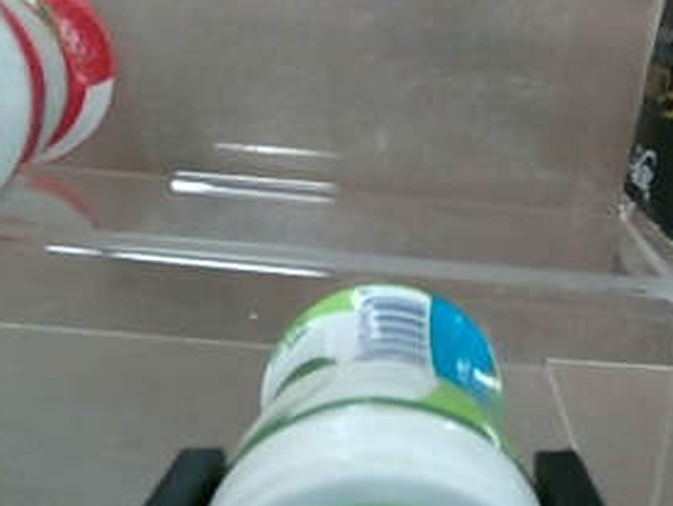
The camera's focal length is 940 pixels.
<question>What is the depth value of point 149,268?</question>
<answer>21.4 cm</answer>
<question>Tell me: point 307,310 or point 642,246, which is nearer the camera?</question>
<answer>Point 307,310</answer>
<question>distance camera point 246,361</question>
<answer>21.7 cm</answer>
